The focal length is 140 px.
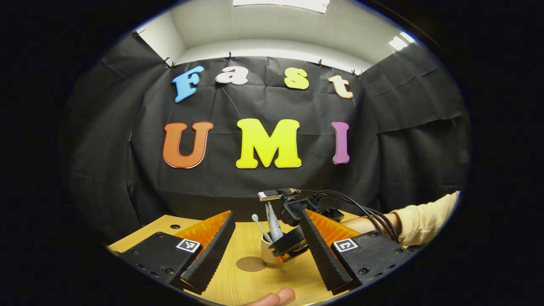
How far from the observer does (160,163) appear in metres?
0.537

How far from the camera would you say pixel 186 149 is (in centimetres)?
59.1

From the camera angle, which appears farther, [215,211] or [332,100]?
[332,100]

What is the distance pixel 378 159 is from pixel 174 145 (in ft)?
3.990

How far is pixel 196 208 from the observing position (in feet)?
1.840

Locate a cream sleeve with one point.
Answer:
(425, 222)

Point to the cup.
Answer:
(268, 252)

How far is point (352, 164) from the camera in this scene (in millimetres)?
736

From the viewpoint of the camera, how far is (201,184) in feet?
1.911

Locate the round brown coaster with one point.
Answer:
(250, 264)

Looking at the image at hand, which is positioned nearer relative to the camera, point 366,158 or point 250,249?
point 250,249

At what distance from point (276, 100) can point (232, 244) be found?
82.9cm

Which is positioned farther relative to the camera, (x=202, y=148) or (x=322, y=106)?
(x=322, y=106)

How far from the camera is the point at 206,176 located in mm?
596

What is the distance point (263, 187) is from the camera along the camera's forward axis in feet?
2.117

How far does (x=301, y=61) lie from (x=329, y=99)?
0.440 m

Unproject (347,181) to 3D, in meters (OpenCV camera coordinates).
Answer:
(0.468, 0.171, 0.720)

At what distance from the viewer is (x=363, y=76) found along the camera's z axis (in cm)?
79.3

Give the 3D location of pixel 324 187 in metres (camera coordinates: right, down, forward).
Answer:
(0.309, 0.198, 0.711)

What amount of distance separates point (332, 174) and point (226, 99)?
777 millimetres
